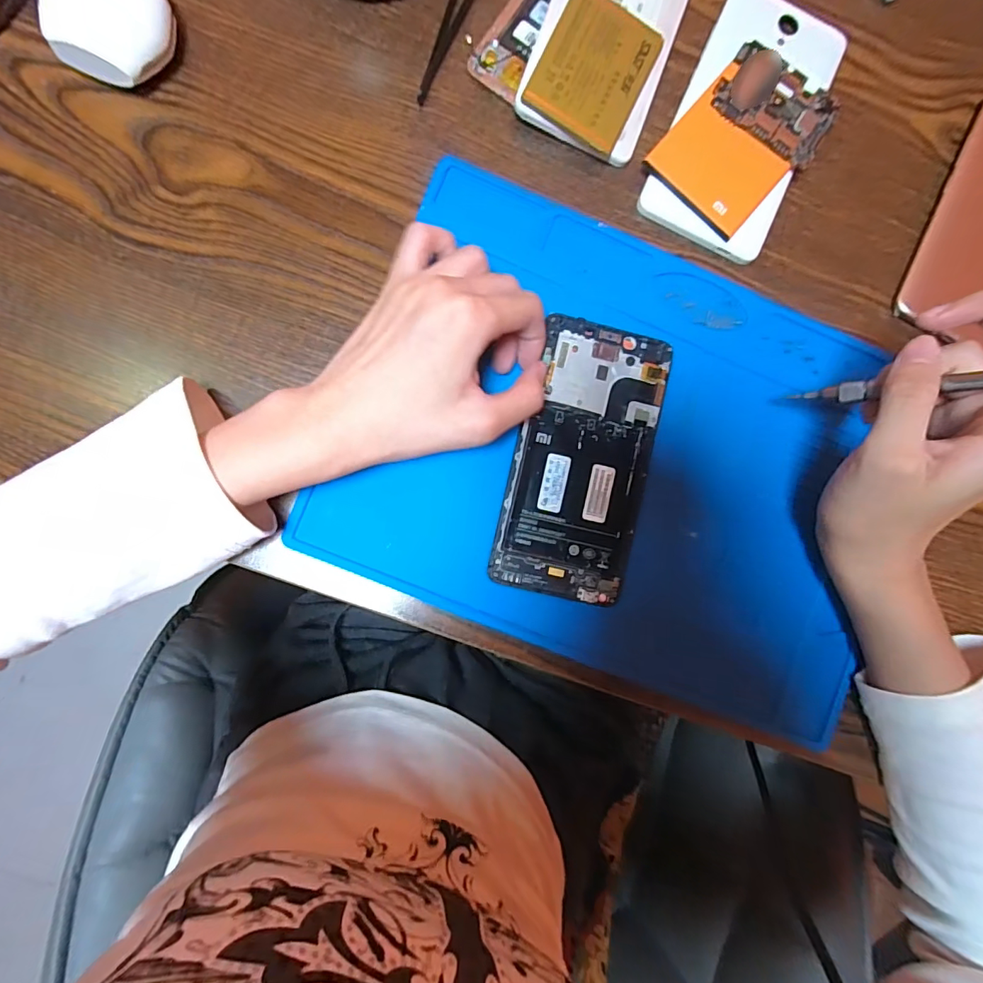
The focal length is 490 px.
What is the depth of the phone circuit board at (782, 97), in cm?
27.5
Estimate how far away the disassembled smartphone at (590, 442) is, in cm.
26.7
